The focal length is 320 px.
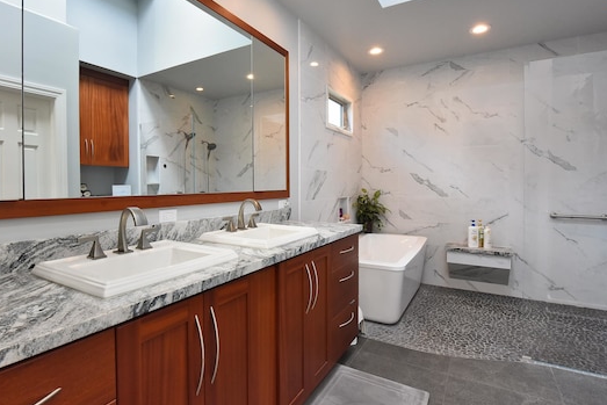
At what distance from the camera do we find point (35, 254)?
111 centimetres

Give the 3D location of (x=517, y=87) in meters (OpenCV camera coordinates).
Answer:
(2.20, -1.20, 3.42)

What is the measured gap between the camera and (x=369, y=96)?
412cm

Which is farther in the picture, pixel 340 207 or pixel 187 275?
pixel 340 207

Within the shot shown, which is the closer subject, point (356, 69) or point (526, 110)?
point (526, 110)

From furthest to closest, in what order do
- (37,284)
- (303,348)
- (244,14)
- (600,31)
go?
(600,31) > (244,14) > (303,348) > (37,284)

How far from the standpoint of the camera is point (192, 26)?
1.72 metres

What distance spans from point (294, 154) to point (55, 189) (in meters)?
1.74

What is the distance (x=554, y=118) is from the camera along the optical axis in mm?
3259

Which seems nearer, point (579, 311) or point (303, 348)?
point (303, 348)

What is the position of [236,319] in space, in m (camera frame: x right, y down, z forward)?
(-0.26, 0.44, 1.21)

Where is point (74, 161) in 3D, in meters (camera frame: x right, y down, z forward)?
(-0.92, -0.17, 1.24)

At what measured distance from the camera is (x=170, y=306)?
3.06ft

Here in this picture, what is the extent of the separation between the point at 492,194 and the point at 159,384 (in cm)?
366

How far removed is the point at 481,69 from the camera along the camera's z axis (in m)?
3.56

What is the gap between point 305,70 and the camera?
278cm

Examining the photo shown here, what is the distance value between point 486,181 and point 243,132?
280 centimetres

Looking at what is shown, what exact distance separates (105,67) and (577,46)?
161 inches

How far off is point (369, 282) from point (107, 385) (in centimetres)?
231

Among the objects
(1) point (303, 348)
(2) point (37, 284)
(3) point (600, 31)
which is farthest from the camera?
(3) point (600, 31)

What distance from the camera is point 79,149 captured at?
4.12 feet

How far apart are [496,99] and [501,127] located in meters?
0.31

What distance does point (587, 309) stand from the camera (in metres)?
3.24
